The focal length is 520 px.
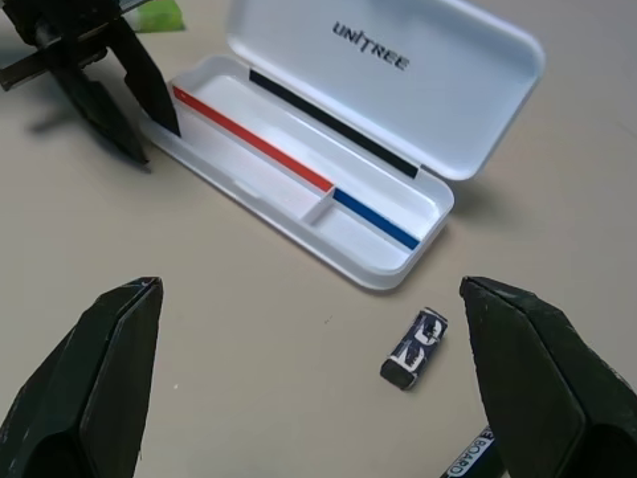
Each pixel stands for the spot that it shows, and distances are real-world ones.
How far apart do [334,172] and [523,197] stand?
0.133 m

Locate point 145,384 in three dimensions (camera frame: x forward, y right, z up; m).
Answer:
(0.105, -0.036, -0.030)

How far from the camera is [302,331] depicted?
0.862 ft

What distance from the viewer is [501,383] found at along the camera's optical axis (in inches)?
4.03

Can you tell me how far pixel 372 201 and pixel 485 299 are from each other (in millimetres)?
228

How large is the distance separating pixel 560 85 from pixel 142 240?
39.9 cm

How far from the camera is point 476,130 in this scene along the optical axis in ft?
1.020

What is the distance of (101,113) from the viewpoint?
29.6 centimetres

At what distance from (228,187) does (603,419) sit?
0.854 ft

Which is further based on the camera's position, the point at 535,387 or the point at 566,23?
the point at 566,23

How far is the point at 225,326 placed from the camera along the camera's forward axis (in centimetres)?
25.3

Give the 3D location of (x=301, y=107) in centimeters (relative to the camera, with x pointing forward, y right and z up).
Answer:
(36.2, -1.2, 8.9)

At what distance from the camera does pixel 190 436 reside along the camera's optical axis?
0.214 meters

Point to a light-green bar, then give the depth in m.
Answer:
[162, 13], 0.404 m

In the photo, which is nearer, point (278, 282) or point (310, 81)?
point (278, 282)

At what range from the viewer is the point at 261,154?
33.7 cm

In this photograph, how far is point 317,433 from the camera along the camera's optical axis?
229 mm

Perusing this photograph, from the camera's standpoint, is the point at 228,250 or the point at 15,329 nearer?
the point at 15,329
